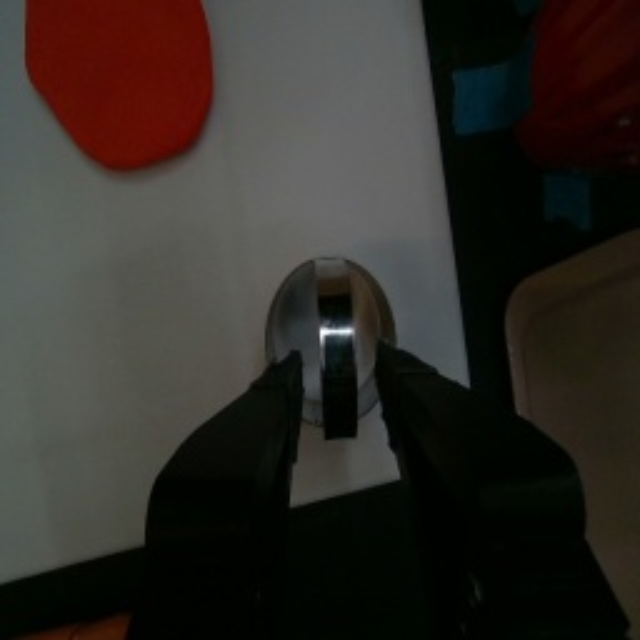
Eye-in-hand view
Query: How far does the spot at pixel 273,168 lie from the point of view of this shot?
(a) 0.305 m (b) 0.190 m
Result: b
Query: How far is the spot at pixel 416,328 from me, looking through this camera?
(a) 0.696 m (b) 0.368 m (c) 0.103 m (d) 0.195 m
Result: d
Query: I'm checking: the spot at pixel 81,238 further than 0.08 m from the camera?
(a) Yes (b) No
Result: a
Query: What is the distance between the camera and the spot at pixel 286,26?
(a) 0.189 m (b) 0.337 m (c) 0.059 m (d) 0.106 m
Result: a
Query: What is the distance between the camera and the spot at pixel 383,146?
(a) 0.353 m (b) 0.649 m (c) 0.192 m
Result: c
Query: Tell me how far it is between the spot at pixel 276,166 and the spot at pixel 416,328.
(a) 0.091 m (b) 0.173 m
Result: a
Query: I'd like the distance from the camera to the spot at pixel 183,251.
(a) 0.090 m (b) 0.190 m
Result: b
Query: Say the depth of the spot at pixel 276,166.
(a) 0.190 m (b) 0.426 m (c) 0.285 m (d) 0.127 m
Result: a
